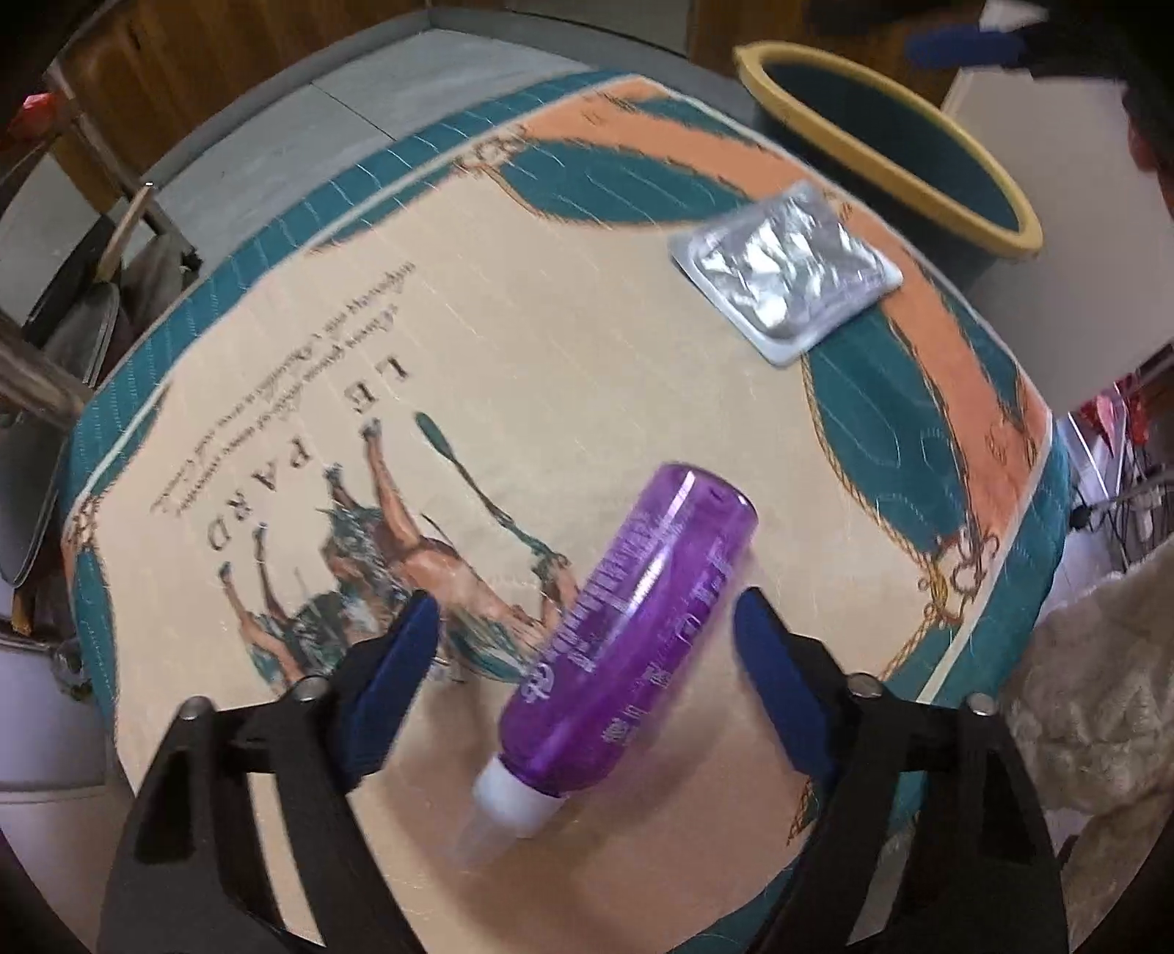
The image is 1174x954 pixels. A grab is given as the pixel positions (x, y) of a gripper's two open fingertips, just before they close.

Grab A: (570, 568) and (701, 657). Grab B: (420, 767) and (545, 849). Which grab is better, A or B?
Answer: A

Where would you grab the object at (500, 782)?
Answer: [[508, 633], [671, 731]]

